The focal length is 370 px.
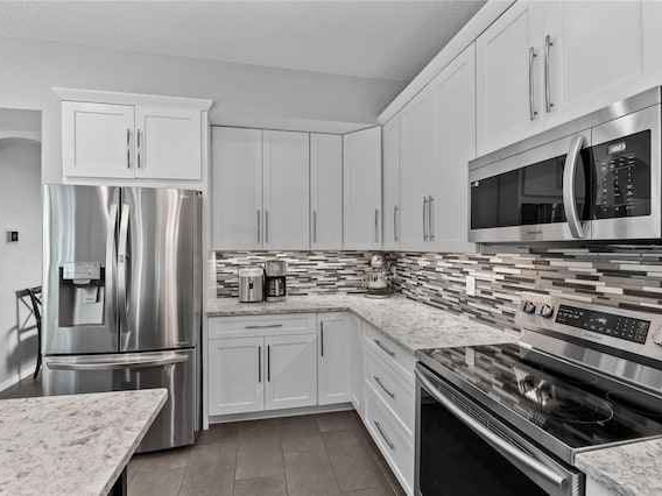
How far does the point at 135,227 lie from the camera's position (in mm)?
2313

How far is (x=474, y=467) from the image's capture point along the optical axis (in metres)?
1.23

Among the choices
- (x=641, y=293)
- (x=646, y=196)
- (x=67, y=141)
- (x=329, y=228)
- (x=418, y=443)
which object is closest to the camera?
(x=646, y=196)

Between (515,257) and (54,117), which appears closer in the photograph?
(515,257)

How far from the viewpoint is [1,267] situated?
3.44 metres

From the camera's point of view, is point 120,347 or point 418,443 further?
point 120,347

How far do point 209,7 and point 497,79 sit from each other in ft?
5.48

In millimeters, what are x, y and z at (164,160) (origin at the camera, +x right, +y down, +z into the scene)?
(-1180, -624, 2592)

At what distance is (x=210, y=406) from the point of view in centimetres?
265

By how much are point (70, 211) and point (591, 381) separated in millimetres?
2753

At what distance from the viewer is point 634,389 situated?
1207 mm

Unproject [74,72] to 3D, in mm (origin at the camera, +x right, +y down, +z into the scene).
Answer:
(-1833, -1250, 2583)

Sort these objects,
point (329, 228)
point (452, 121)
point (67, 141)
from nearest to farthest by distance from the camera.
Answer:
1. point (452, 121)
2. point (67, 141)
3. point (329, 228)

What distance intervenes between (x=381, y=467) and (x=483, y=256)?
1.39m

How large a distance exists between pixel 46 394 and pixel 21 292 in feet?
6.72

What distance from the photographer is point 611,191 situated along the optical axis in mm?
1095

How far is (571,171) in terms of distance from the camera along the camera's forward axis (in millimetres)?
1147

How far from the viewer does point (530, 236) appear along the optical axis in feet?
4.51

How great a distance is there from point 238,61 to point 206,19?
550 mm

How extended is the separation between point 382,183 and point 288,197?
0.79 meters

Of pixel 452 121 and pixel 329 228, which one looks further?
pixel 329 228

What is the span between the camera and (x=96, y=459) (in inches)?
29.6

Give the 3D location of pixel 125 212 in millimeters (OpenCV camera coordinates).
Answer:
(-1296, -223, 2291)
